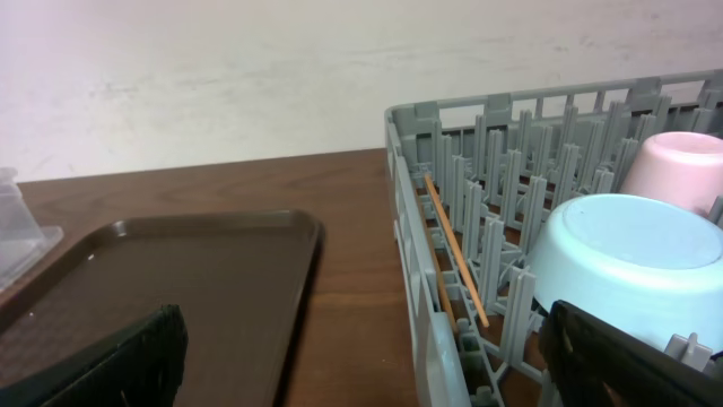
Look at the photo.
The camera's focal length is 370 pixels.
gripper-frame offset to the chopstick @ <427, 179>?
It's 8.7 cm right, 9.9 cm down and 37.2 cm forward.
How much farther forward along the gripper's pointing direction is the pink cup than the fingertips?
18.6 cm along the approach axis.
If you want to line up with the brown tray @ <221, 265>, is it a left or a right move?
For the brown tray, it's left.
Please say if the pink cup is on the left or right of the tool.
Right.
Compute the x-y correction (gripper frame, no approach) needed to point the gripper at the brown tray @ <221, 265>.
Move 14.9 cm left and 15.5 cm down.
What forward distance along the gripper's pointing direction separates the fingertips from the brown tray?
Close to 25.8 cm.
